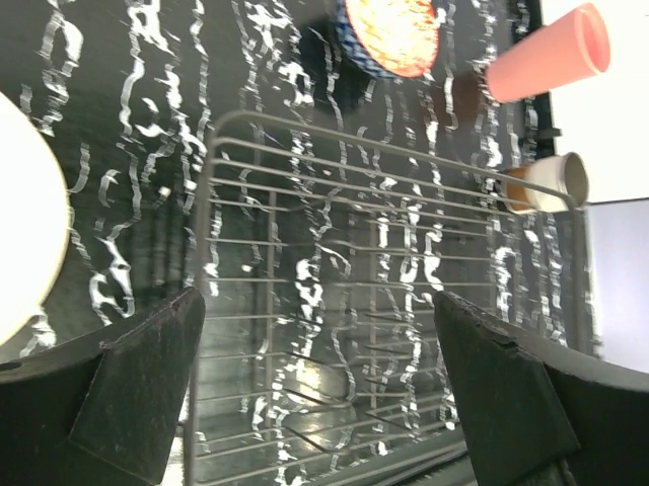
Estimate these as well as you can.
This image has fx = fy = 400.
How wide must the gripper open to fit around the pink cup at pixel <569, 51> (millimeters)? About 73 millimeters
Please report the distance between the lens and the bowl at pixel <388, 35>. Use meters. About 0.379 meters
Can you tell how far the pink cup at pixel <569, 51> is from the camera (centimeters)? About 44.7 centimeters
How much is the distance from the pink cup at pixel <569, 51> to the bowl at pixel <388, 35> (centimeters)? About 22.9 centimeters
